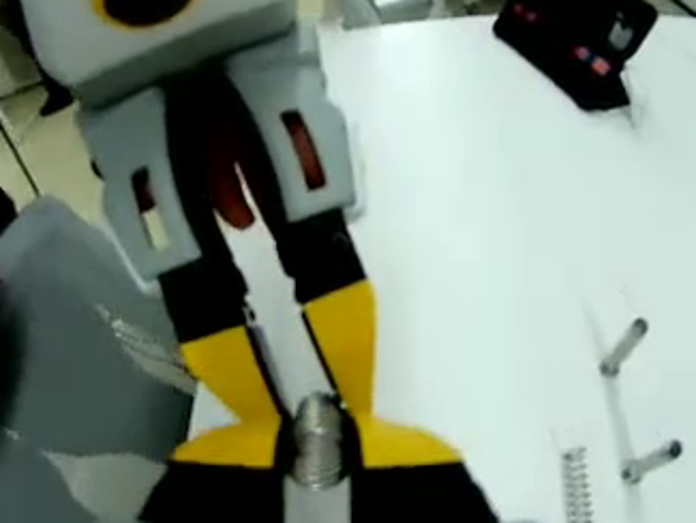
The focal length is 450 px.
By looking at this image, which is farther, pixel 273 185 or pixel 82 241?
pixel 82 241

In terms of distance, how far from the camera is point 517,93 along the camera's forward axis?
461 mm

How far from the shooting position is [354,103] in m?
0.492

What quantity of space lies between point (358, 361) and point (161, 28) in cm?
10.4

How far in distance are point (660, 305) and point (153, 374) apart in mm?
385

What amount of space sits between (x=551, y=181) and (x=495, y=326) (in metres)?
0.160

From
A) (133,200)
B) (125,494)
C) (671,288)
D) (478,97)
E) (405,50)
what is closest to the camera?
(133,200)

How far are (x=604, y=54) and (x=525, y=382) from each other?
36.4 cm

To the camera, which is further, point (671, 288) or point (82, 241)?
point (671, 288)

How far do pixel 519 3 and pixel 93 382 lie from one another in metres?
0.638

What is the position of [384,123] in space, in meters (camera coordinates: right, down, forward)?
(0.040, -0.145, 0.459)

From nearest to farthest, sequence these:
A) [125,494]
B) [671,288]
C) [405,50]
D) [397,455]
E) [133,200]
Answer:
1. [397,455]
2. [133,200]
3. [125,494]
4. [671,288]
5. [405,50]

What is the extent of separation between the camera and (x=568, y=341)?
0.932 ft

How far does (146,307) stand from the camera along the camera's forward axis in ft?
1.007

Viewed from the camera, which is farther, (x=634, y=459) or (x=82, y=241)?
(x=82, y=241)

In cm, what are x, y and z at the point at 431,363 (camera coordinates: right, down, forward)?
(5.6, 6.9, 29.4)

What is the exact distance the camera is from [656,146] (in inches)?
14.91

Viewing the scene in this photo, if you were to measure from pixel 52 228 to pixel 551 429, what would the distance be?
1.128 feet

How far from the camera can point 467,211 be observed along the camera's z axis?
0.370m

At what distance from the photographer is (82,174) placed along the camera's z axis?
72.93 inches

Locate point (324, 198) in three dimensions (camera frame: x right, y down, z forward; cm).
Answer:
(-0.7, -1.8, 12.6)

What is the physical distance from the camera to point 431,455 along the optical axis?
0.087 metres

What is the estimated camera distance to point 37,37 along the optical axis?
82 millimetres
